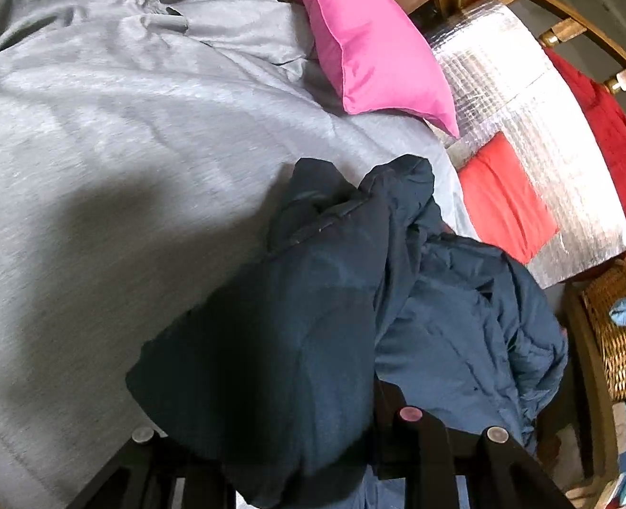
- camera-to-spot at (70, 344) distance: 9.6 centimetres
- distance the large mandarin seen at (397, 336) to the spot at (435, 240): not found
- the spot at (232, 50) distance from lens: 31.9 centimetres
